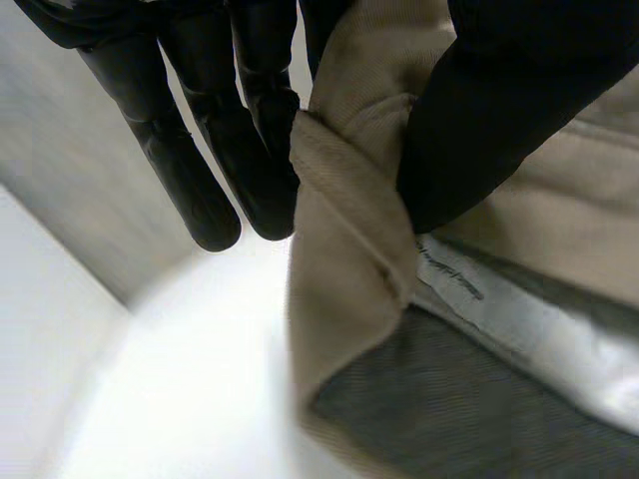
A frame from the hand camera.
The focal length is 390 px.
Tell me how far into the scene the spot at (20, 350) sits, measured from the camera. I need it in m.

0.383 m

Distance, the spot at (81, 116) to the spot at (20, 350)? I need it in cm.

30.1 cm

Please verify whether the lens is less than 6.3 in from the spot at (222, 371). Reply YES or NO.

NO

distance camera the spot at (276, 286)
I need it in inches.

15.6 in

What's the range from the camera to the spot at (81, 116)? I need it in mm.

509 mm

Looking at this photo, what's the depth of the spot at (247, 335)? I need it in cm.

35.0 cm

